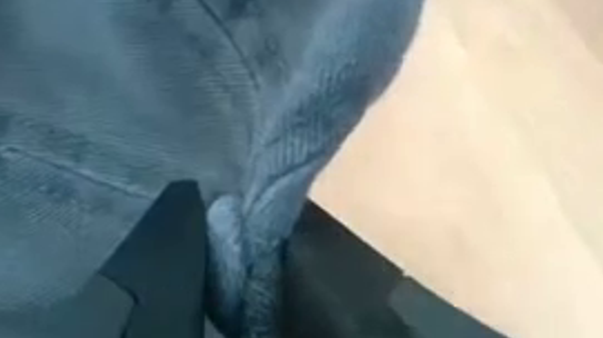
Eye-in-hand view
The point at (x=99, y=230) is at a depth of 13.2 centimeters.
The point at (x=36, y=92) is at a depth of 13.0 centimeters.
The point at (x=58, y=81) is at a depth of 12.9 centimeters.
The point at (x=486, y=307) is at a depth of 30.7 centimeters.
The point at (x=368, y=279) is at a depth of 7.8 centimeters.
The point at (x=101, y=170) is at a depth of 13.1 centimeters.
